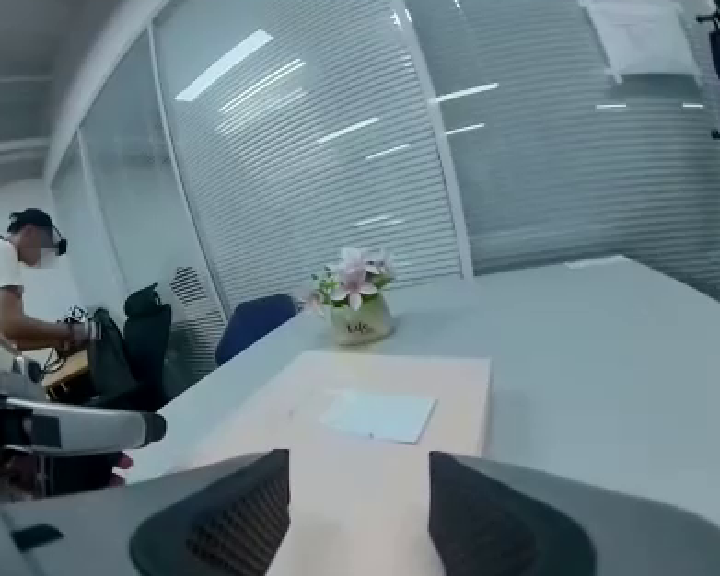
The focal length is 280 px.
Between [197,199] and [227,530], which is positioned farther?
[197,199]

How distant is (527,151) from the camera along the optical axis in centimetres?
65.4

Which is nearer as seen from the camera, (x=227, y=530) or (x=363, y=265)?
(x=227, y=530)

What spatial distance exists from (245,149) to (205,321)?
2.786 ft

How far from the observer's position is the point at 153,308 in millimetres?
1289

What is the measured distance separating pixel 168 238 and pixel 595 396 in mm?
1622

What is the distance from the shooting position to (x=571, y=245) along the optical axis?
0.673m

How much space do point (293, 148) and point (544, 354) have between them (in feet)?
3.060

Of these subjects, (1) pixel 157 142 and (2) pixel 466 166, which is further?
(1) pixel 157 142

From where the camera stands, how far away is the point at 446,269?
83.5 cm

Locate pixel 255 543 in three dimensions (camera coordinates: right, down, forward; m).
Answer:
(-0.035, 0.084, 0.066)

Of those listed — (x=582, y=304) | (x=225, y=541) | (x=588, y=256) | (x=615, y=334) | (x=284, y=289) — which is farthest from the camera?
(x=284, y=289)

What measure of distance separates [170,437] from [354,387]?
1.064 ft

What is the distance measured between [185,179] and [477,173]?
1.169 meters

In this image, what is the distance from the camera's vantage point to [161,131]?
1068mm

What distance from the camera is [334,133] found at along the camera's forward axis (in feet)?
2.750

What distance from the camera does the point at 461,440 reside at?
0.166 m

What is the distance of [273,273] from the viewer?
1.058 m

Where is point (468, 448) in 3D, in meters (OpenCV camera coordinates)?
(0.073, 0.105, 0.158)

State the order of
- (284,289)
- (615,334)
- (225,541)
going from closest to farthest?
(225,541)
(615,334)
(284,289)

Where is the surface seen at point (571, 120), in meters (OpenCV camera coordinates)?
(0.556, -0.458, 0.581)

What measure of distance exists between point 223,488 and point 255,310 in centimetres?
98.2

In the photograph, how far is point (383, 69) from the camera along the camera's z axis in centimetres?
72.4
